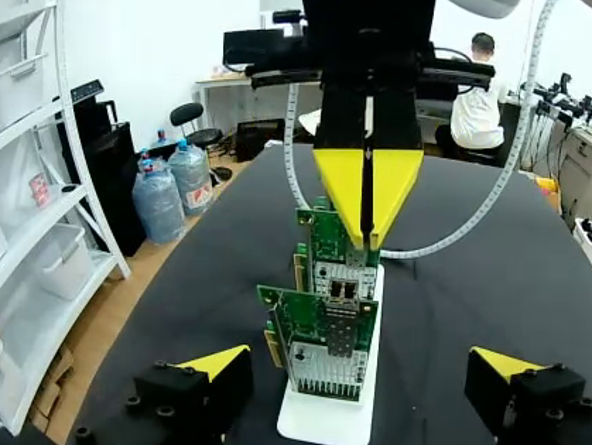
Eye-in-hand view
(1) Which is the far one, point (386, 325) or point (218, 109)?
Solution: point (218, 109)
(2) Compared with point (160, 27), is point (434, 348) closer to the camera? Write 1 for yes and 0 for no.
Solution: 1
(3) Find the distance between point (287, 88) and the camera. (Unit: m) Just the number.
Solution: 2.78
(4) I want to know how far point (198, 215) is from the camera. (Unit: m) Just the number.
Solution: 1.90
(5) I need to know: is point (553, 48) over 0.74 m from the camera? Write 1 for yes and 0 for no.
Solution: 1
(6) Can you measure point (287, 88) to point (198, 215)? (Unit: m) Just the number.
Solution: 1.64
